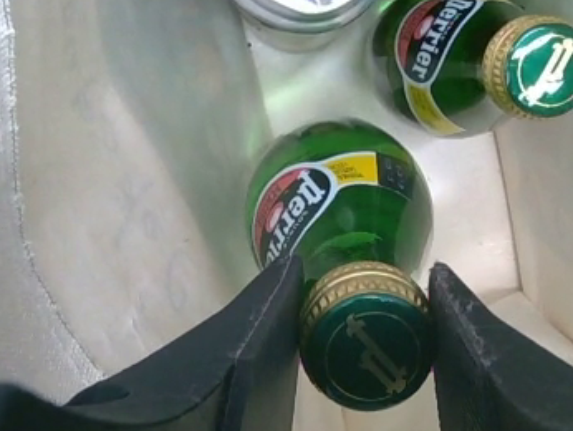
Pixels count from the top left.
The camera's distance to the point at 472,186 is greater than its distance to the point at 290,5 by 16.0 centimetres.
